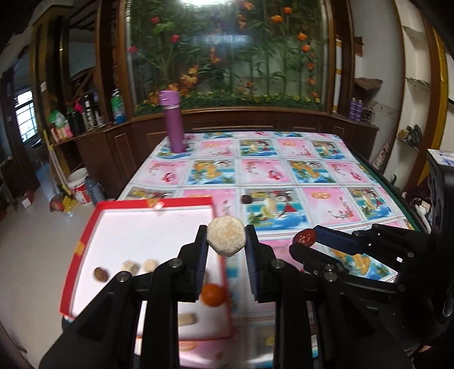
<question>is the pale rough ball thinner than 1.3 cm across</question>
<answer>Nope</answer>
<question>Which sits closer to the camera, the red-rimmed tray or the pale rough ball, in this frame? Use a full sentence.</question>
<answer>The red-rimmed tray and the pale rough ball differ in depth, and the closer of them is the pale rough ball.</answer>
